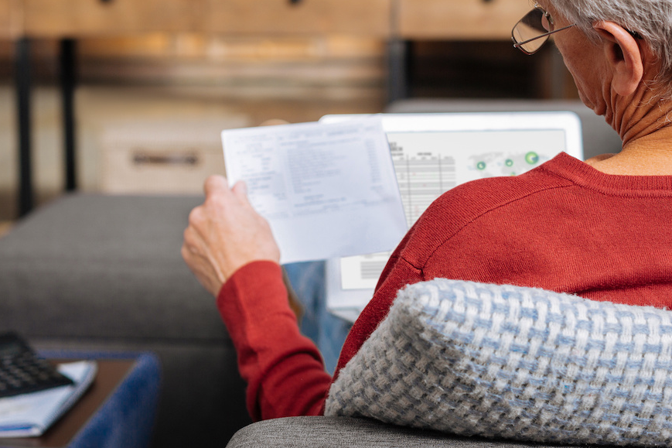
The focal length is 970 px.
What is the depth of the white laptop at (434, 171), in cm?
115.2
